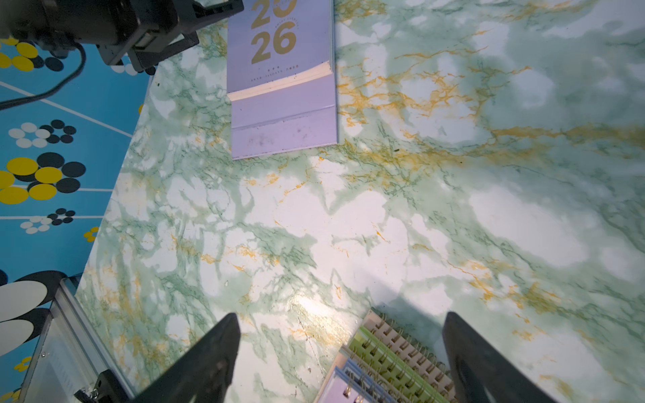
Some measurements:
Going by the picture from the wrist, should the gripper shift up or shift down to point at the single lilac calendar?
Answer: up
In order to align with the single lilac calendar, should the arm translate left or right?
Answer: left
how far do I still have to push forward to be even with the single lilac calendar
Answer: ~24.4 cm
